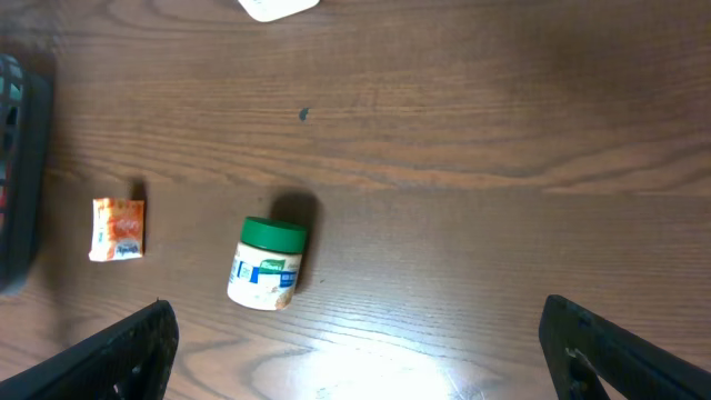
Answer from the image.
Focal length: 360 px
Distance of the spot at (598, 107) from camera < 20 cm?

no

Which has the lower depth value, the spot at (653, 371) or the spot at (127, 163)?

the spot at (653, 371)

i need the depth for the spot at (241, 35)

45.0 cm

